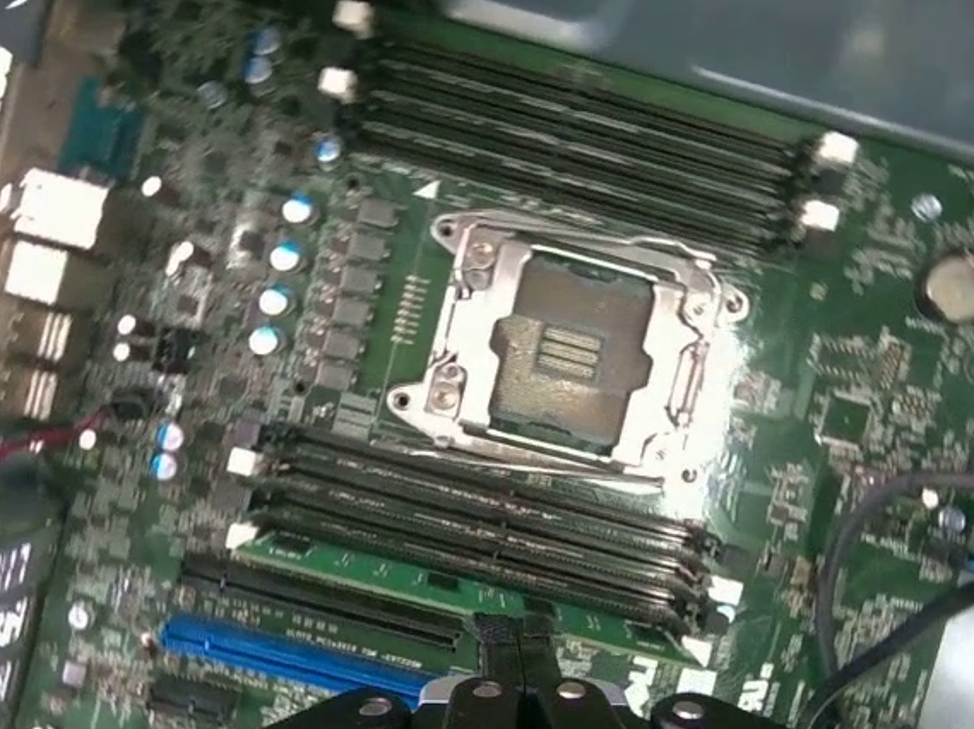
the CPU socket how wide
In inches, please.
3.3

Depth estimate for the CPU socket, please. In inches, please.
8.3

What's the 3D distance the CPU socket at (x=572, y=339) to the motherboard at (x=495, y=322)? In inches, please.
1.0

